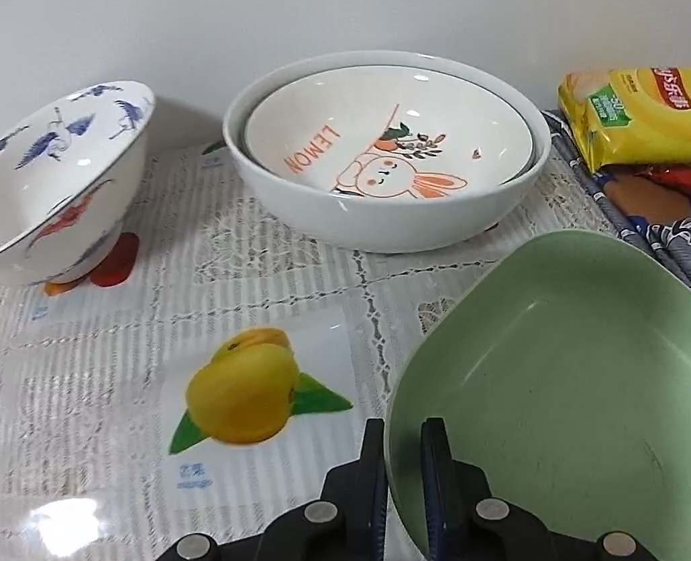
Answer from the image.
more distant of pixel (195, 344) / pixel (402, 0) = pixel (402, 0)
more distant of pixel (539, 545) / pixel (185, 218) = pixel (185, 218)
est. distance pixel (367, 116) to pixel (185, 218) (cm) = 16
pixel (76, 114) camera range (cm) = 26
